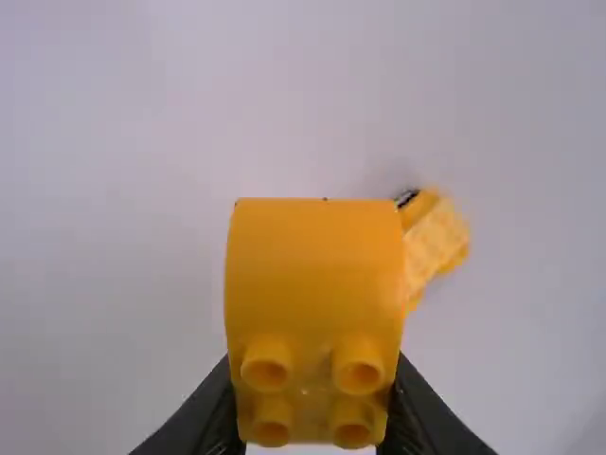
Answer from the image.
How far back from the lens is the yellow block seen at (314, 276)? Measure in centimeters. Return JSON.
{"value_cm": 6.7}
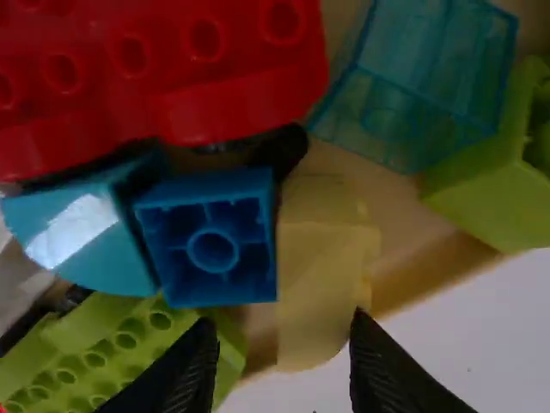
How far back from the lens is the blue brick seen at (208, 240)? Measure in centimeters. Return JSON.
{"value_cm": 8.5}
